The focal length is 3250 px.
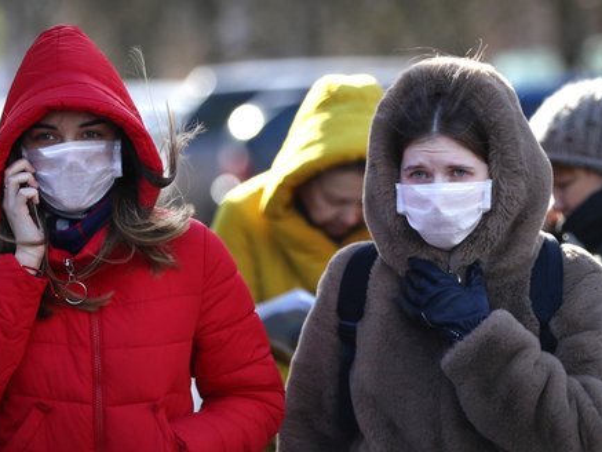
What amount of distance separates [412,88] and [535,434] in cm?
90

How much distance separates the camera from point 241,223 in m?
9.75

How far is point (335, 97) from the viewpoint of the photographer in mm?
9883

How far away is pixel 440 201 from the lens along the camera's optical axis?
23.2ft

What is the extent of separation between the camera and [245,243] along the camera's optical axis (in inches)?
383

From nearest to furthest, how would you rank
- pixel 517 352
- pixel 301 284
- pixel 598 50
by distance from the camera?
pixel 517 352
pixel 301 284
pixel 598 50

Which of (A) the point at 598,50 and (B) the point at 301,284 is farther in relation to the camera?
(A) the point at 598,50

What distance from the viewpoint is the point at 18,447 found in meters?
6.90

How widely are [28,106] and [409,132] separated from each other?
0.86 meters

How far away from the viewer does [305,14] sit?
62657 millimetres

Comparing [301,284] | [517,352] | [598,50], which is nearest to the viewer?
[517,352]

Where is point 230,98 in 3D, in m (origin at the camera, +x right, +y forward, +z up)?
(-0.79, 36.40, 1.43)

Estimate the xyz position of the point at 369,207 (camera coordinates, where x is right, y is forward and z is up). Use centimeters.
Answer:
(16, 741, 4)

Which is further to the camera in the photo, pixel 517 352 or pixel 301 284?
pixel 301 284

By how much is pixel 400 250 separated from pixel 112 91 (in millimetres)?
750

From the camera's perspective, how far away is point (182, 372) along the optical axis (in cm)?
720

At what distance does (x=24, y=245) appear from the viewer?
279 inches

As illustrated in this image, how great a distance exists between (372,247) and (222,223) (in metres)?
2.20

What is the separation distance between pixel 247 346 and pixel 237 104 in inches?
1132

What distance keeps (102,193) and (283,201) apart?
2.23 m

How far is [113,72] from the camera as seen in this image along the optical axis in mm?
7557

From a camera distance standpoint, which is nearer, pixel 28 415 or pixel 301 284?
pixel 28 415

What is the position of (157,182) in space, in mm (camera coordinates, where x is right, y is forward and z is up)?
(-325, 7373, 99)
